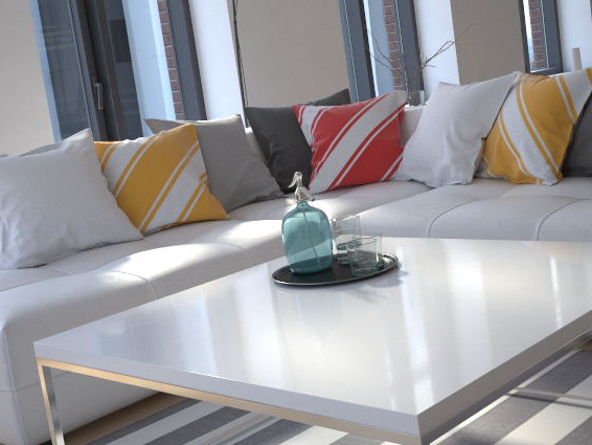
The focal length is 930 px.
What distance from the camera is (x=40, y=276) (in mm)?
3074

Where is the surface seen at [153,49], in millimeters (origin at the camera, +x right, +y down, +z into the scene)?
(-871, -1054, 5657)

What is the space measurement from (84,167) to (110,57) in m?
1.99

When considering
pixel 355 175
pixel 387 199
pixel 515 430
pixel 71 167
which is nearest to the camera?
pixel 515 430

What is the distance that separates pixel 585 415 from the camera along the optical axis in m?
2.35

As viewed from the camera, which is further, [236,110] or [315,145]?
[236,110]

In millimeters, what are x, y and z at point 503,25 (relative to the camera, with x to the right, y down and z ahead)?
(1714, -1624, 7623)

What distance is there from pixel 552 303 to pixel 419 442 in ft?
1.92

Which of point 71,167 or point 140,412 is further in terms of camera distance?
point 71,167

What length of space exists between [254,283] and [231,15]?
3.40 meters

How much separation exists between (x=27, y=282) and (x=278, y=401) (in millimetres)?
1668

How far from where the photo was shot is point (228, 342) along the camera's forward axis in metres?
1.89

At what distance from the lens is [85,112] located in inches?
209

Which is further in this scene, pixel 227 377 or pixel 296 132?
pixel 296 132

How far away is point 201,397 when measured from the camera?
1723mm

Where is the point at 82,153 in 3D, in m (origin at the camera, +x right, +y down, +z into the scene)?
(-0.81, -0.26, 3.50)

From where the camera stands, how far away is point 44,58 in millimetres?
5133

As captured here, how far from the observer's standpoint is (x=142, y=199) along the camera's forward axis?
3.57 metres

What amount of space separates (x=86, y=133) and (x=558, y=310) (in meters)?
2.34

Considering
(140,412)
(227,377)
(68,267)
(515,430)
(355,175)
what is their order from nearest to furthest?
(227,377) < (515,430) < (140,412) < (68,267) < (355,175)

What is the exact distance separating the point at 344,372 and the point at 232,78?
13.6ft

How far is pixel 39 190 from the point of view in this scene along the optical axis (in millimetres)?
3328

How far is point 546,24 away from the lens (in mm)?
8993
